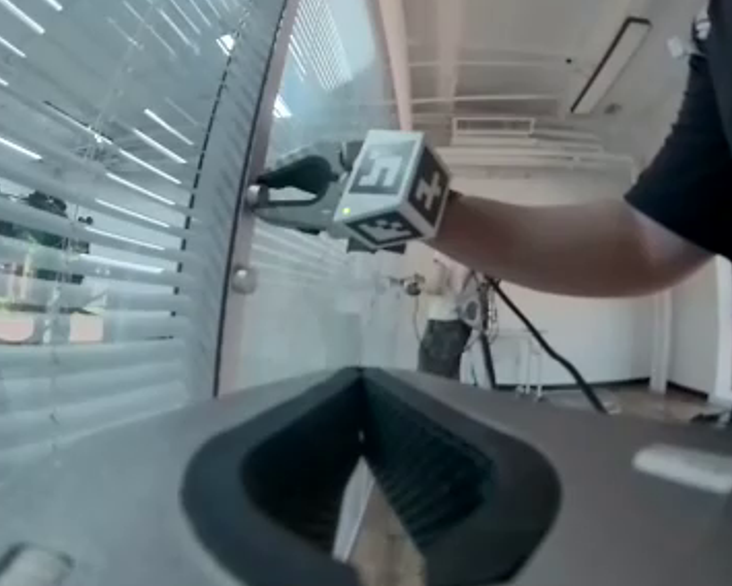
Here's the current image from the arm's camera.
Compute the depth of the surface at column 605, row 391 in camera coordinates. About 3007 mm
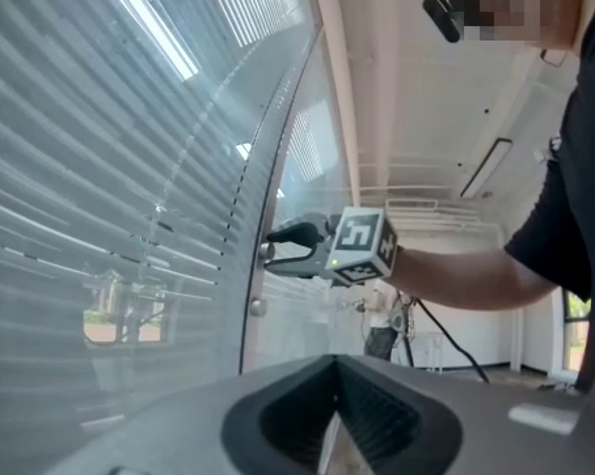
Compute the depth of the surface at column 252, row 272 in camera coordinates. About 301 mm
